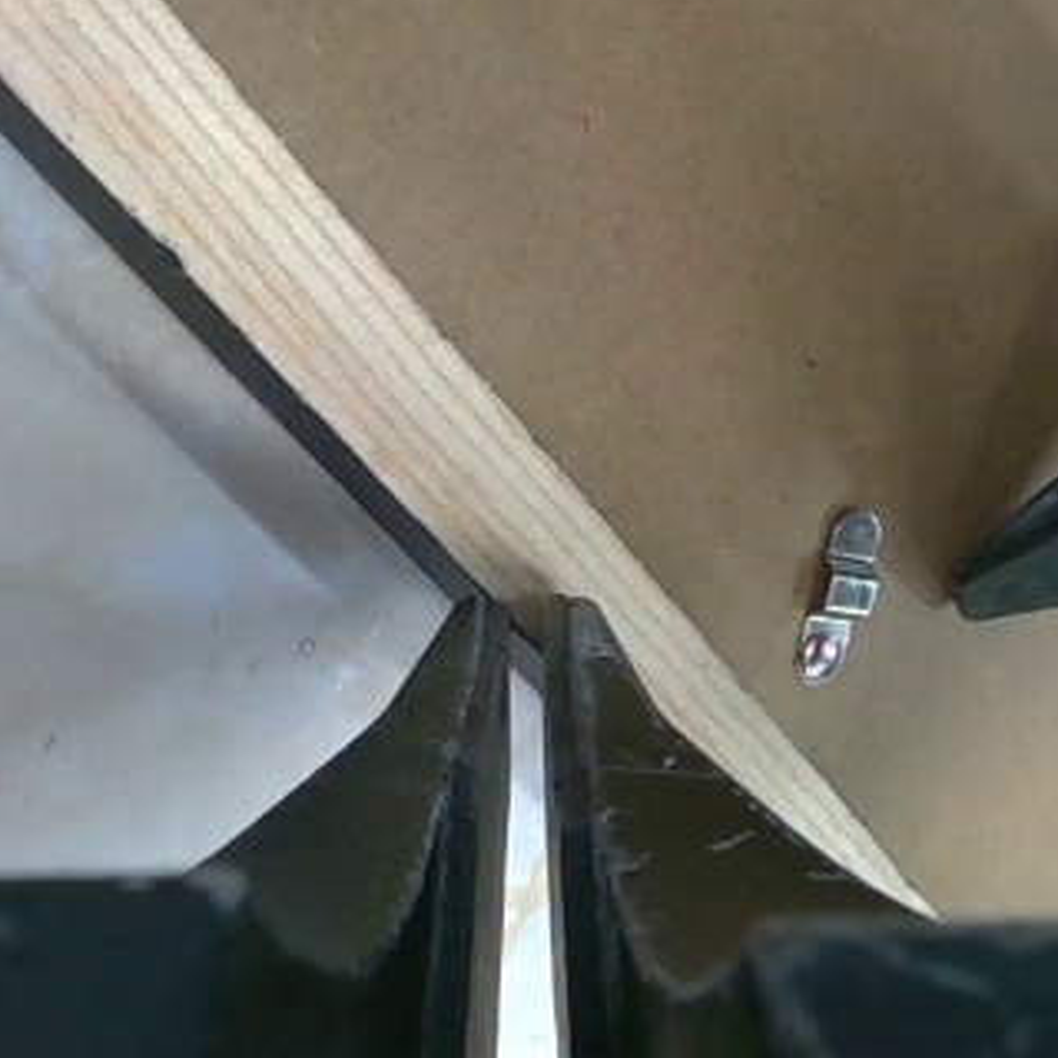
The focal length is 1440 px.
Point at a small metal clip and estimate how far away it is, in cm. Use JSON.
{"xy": [857, 532], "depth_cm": 18.3}
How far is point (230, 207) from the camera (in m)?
0.13
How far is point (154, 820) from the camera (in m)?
0.15
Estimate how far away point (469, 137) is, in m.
0.15
